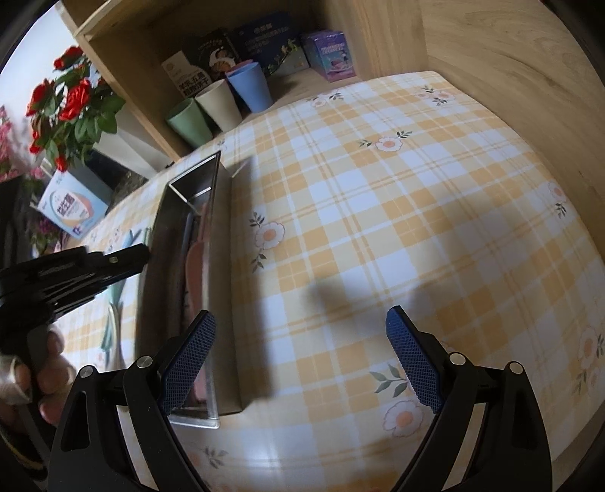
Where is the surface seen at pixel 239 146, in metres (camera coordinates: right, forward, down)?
(-0.091, 0.329, -0.163)

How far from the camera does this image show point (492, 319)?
4.66 inches

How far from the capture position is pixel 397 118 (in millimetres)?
250

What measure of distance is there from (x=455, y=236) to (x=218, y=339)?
0.651ft

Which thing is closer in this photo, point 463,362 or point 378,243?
point 463,362

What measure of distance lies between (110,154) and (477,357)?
0.637m

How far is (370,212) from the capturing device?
0.195 meters

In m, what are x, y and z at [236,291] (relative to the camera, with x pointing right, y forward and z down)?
(-0.056, 0.201, 0.036)

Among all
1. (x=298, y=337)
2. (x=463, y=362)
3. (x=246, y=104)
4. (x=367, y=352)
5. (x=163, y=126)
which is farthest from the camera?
(x=246, y=104)

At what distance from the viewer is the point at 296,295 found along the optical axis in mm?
181

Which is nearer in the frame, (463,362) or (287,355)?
(463,362)

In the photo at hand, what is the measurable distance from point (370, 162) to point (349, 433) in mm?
242

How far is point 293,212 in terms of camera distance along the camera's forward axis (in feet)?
0.734

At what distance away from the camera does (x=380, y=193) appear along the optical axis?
0.659 ft

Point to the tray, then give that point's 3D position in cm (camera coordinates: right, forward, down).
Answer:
[223, 288], at (-6.4, 19.0, 3.1)

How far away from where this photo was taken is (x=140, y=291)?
0.189 meters

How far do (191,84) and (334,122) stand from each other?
0.424m

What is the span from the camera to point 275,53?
456 millimetres
